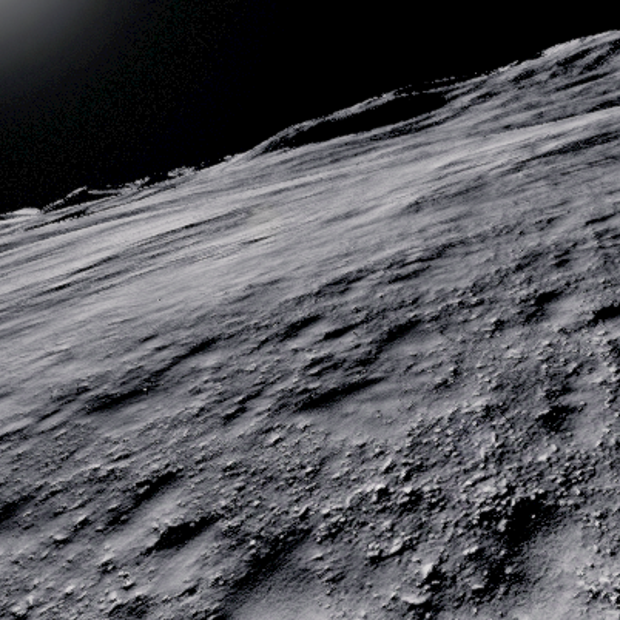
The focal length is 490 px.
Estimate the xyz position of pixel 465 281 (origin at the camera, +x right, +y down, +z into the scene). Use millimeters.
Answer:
(2791, -511, 8595)

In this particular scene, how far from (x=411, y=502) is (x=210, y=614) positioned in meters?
1.91

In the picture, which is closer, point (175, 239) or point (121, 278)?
point (121, 278)

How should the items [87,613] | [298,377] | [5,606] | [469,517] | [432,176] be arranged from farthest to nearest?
1. [432,176]
2. [298,377]
3. [5,606]
4. [87,613]
5. [469,517]

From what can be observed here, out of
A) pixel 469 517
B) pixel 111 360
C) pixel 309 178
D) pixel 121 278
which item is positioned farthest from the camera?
pixel 309 178

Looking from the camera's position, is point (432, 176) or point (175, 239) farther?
point (175, 239)

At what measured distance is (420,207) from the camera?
16.1 meters

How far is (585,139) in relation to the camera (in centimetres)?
1991

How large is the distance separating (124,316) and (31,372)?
107 inches

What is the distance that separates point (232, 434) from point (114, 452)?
1796 millimetres

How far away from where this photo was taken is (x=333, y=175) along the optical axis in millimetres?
38506

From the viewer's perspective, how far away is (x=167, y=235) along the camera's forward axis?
3016 cm

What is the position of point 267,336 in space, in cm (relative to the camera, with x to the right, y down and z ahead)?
(-74, 49, 915)

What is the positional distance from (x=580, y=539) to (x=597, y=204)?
9.09 meters

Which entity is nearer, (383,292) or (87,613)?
(87,613)

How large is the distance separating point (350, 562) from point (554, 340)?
12.4 ft

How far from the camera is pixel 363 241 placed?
13.8 metres

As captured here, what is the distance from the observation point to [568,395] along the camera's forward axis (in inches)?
197

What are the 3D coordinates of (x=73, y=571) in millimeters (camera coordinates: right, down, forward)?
(-2330, 2605, 5128)

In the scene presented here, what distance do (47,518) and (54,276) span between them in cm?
2402

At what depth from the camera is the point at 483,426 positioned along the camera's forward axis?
5.01 meters

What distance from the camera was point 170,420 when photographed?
7.38 m

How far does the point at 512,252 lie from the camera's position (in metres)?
9.19
